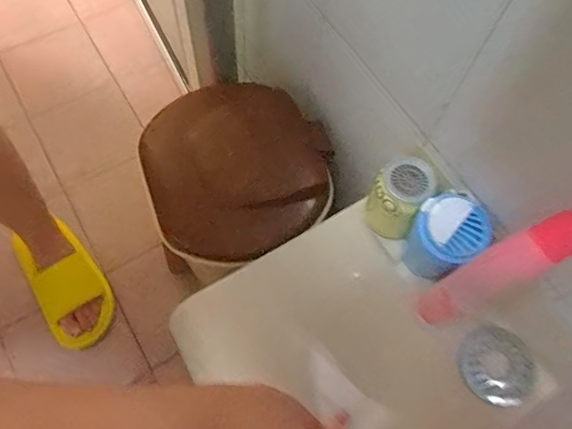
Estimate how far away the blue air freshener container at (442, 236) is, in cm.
51.4
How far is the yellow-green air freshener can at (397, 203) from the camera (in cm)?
53.5
